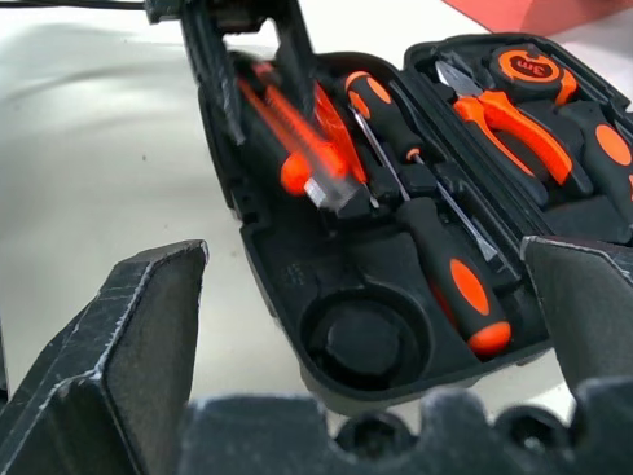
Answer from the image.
Which sits further from the lens, the spot at (133, 347) or the spot at (363, 124)? Format: JSON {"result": "spot at (363, 124)"}
From this vantage point, how far off is the spot at (79, 172)? Give it in metres. A rough figure will do. Format: JSON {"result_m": 0.29}
How far away does the spot at (501, 7) sit from the point where this was shot? Give it in metres. A rough figure will do. Format: JSON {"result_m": 0.42}
I'm wondering how far the spot at (565, 170) is from the spot at (133, 347). Give it in metres. A rough figure will do. Format: JSON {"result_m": 0.28}
What's the camera's distance to the spot at (565, 170)? Give it in metres. A rough figure will do. Format: JSON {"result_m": 0.28}
